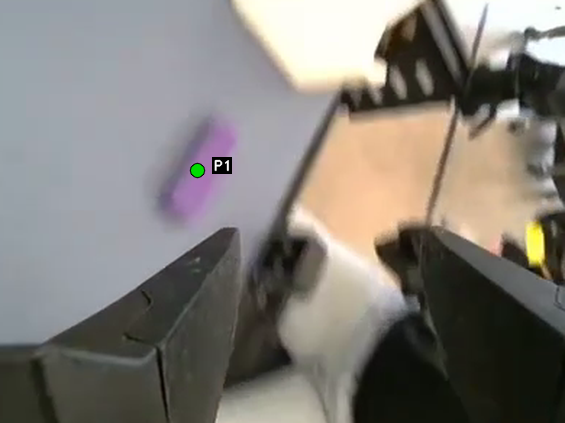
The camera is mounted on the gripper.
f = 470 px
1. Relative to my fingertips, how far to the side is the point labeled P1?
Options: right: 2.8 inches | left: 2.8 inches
left: 2.8 inches
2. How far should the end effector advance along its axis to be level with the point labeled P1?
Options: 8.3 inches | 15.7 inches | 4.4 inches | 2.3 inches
8.3 inches
